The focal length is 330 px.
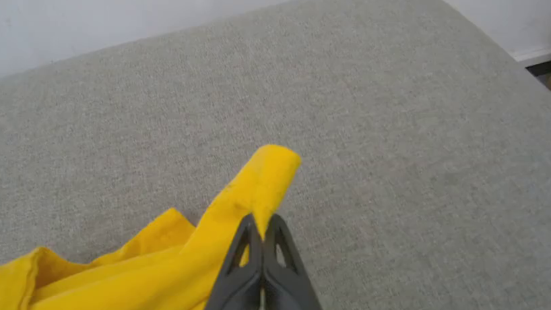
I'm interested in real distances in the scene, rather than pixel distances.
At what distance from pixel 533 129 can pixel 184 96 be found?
0.824 ft

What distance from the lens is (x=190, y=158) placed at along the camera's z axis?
215 millimetres

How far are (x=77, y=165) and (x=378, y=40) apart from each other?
0.26 m

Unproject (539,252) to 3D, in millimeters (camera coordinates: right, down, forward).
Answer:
(144, 53, 178)

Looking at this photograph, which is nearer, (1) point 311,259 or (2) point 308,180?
(1) point 311,259

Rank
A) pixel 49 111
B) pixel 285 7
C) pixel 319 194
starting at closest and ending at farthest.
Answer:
pixel 319 194 → pixel 49 111 → pixel 285 7

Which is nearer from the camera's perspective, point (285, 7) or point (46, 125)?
point (46, 125)

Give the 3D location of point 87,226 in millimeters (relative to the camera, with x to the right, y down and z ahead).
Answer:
(-110, 42, 186)

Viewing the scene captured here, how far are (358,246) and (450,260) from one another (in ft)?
0.16

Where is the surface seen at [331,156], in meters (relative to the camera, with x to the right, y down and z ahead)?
(0.036, 0.001, 0.216)

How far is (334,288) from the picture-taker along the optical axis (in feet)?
0.54

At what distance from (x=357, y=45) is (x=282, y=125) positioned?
114mm

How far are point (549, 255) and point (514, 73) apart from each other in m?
0.16

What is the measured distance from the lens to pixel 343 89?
255mm

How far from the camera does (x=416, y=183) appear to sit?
0.667 ft

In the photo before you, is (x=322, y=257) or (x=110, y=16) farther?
(x=110, y=16)

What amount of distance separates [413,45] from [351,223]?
0.607ft

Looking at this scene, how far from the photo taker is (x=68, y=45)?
1.371ft

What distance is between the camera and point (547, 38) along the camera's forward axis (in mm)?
685

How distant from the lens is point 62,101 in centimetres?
26.1

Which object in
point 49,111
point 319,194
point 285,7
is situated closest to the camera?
point 319,194

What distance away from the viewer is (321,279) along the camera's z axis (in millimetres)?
168

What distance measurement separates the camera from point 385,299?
16.2 cm
